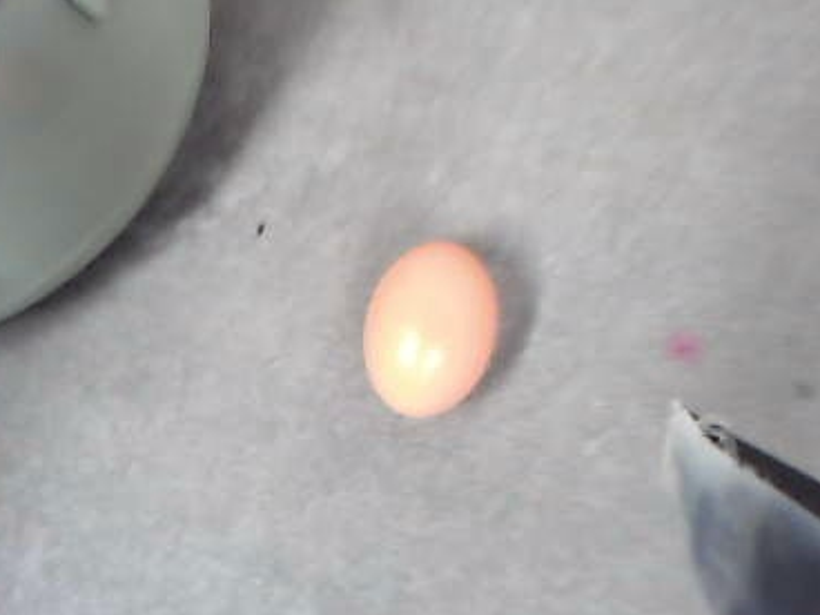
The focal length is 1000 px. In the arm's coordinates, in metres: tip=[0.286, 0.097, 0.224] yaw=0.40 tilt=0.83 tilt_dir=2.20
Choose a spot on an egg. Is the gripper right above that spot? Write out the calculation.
Egg: at (433, 310)
Going straight down, the gripper lands at: (500, 590)
Gap right in the picture: about -0.012 m
Gap up in the picture: about 0.081 m
Picture right, in the arm's axes = (cos(yaw), sin(yaw)) = (cos(0.40), sin(0.40)) = (0.921, 0.389)
Picture up, in the arm's axes = (-sin(yaw), cos(yaw)) = (-0.389, 0.921)
Move = gap right * picture right + gap up * picture up = -0.012 * (0.921, 0.389) + 0.081 * (-0.389, 0.921) = (-0.043, 0.070) m
Target = tip + move = (0.286, 0.097) + (-0.043, 0.070) = (0.243, 0.167) m
Distance to move = sqrt((-0.043)^2 + 0.070^2) = 0.082 m
Lined up (within 0.02 m)? 0.082 >= 0.02, so no
